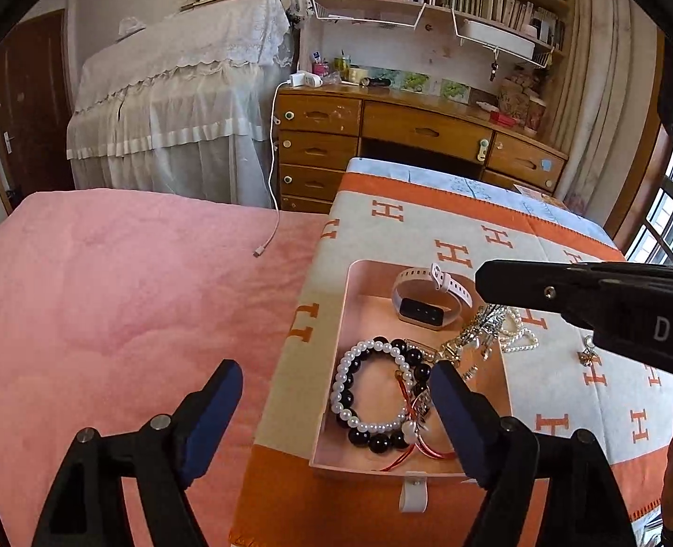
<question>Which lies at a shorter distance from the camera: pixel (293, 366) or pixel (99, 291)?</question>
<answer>Pixel (293, 366)</answer>
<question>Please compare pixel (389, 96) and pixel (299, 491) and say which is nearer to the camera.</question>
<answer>Pixel (299, 491)</answer>
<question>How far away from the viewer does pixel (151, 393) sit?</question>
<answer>31 cm</answer>
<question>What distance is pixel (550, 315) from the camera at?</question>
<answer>28 cm</answer>
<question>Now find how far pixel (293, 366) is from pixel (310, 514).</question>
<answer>12 cm</answer>
